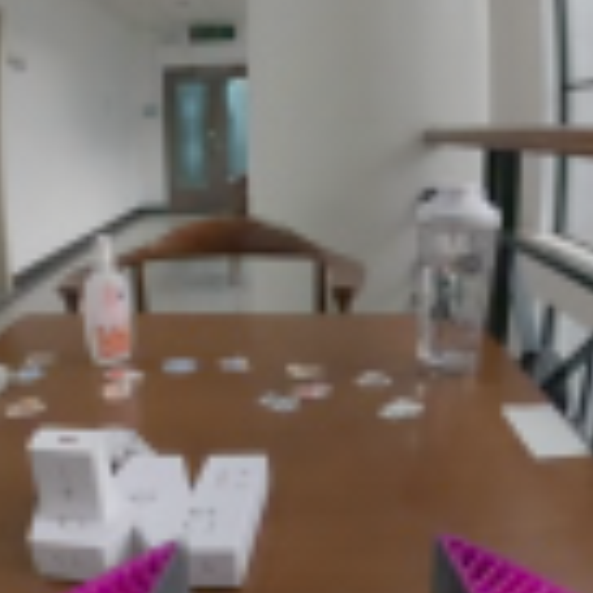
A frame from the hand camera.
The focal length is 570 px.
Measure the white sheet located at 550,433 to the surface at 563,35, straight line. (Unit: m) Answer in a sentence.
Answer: Taking depth into account, the white sheet located at 550,433 and the surface at 563,35 are 6.716 meters apart.
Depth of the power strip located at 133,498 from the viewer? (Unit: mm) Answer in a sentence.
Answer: Measured from the camera, the power strip located at 133,498 is 340 millimeters away.
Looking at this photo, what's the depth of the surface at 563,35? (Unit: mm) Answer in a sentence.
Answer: The camera is separated from the surface at 563,35 by 5637 millimeters.
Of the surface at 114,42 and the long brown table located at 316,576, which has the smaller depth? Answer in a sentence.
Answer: Between the surface at 114,42 and the long brown table located at 316,576, the one that comes first in depth is the long brown table located at 316,576.
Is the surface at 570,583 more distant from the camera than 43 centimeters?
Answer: No
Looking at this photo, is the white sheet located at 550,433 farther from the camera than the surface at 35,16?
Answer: No
